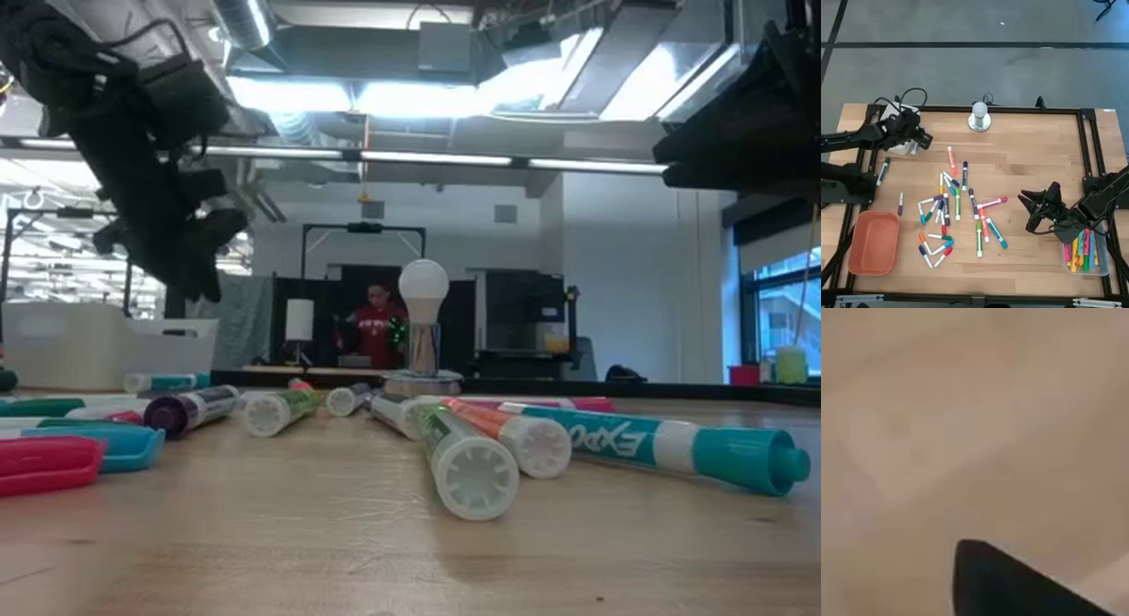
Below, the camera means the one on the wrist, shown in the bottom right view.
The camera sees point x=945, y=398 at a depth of 249 mm.
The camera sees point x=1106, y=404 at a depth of 258 mm.
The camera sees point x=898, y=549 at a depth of 223 mm.
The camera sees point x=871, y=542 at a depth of 222 mm.
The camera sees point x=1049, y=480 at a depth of 242 mm.
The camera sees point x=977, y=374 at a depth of 256 mm.
